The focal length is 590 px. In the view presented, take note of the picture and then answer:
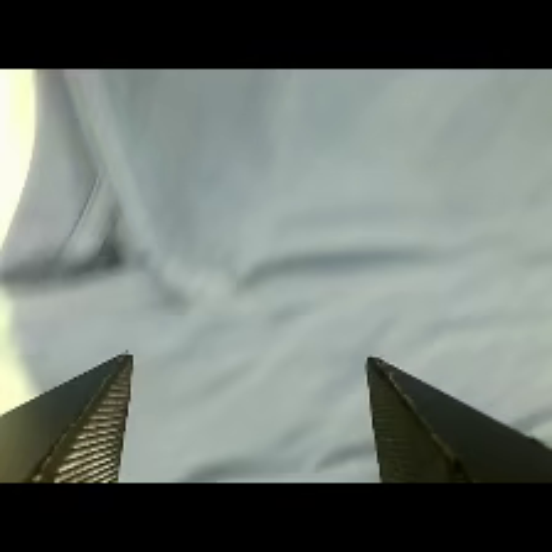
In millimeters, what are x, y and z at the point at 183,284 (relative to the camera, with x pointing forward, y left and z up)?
(222, 28, 0)

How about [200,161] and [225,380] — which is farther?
[225,380]

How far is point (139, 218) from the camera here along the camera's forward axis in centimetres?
19.9

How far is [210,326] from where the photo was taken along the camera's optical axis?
0.240 m

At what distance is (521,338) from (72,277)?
217 millimetres

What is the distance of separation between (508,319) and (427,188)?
100 millimetres

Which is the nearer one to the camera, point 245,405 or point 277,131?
point 277,131

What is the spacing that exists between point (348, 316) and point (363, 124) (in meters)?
0.089

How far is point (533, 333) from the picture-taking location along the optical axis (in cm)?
29.5

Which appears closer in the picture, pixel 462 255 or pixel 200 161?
pixel 200 161

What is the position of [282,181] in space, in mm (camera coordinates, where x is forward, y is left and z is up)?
(203, -8, 36)

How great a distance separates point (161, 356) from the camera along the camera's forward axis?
244 millimetres

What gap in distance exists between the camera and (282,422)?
11.58 inches

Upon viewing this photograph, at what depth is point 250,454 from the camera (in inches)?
12.05

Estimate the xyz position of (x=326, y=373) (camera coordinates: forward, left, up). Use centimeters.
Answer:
(27.7, -3.2, -4.1)

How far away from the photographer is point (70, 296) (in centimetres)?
21.3

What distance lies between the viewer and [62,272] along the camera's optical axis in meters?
0.206

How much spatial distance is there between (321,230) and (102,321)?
0.294ft

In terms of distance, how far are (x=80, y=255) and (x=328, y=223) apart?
0.090 meters

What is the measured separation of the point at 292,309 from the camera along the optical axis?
244 mm

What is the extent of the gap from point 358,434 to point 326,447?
0.018 meters
